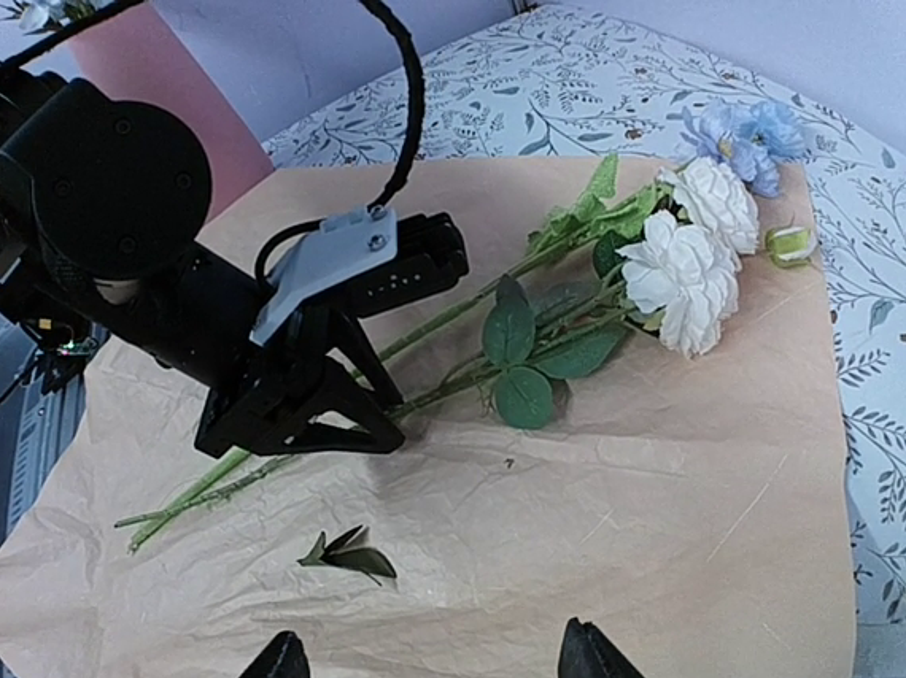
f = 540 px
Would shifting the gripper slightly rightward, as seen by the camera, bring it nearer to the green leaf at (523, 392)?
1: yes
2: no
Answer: 1
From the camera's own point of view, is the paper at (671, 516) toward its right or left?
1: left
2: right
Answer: 2
